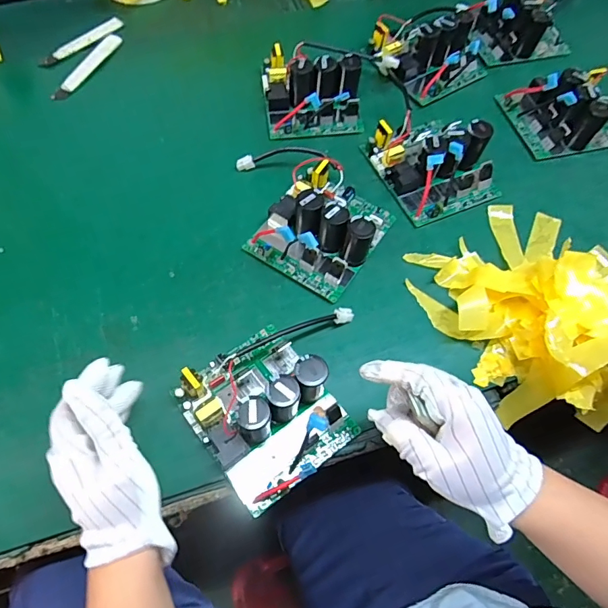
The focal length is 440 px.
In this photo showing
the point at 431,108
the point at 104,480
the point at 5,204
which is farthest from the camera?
the point at 431,108

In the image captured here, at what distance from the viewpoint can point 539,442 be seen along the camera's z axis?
1.17m

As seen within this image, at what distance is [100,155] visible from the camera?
0.56 m

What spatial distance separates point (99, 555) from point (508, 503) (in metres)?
0.28

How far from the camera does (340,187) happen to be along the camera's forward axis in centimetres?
53.5

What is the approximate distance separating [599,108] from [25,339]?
0.70 metres

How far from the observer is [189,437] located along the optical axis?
38.5 cm

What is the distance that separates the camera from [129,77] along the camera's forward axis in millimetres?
616

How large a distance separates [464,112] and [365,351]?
380 mm

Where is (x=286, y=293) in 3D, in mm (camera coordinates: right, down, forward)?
(-20, -10, 473)

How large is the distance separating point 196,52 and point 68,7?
0.733 feet

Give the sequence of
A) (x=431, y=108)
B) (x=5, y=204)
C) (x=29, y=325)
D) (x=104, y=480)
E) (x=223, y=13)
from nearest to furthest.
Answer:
(x=104, y=480) < (x=29, y=325) < (x=5, y=204) < (x=431, y=108) < (x=223, y=13)

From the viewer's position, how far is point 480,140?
53.6cm

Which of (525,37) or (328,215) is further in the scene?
(525,37)

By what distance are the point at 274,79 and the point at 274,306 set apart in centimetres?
33.3

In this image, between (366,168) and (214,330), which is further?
(366,168)

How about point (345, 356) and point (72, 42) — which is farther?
point (72, 42)

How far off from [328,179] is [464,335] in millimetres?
237

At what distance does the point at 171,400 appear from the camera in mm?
398

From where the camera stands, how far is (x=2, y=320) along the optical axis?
0.43 meters

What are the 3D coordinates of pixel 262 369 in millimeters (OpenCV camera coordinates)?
(-41, 65, 428)

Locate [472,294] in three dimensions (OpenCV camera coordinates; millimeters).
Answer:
(166, -8, 449)

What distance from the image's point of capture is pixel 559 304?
41.6cm
